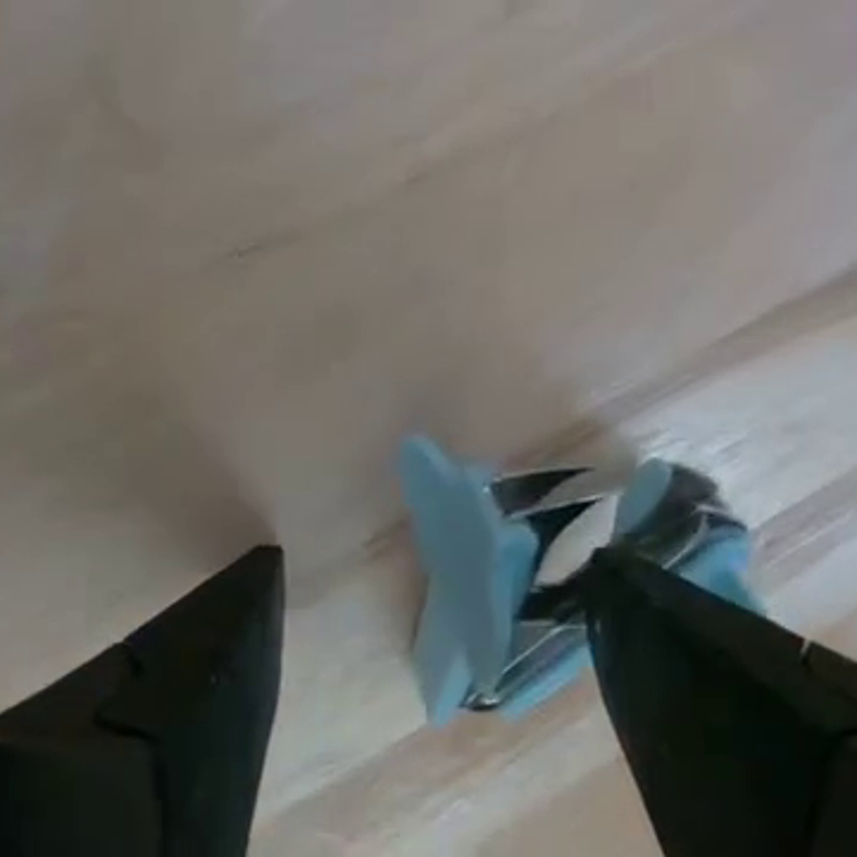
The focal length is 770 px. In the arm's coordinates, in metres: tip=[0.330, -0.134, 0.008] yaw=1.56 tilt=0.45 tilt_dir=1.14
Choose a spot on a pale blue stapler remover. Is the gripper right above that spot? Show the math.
Pale blue stapler remover: pixel (484, 593)
Where the gripper would land: (412, 548)
Error right in the image ≈ 0.006 m
Error up in the image ≈ -0.002 m
Image right, in the arm's axes = (cos(yaw), sin(yaw)) = (cos(1.56), sin(1.56)) = (0.011, 1.000)
Image up, in the arm's axes = (-sin(yaw), cos(yaw)) = (-1.000, 0.011)
Move = error right × image right + error up × image up = 0.006 × (0.011, 1.000) + (-0.002) × (-1.000, 0.011) = (0.002, 0.006) m
New position = tip + move = (0.330, -0.134) + (0.002, 0.006) = (0.332, -0.128) m
Distance to move = √(0.002² + 0.006²) = 0.006 m
Lined up (within 0.02 m)? 0.006 < 0.02, so yes
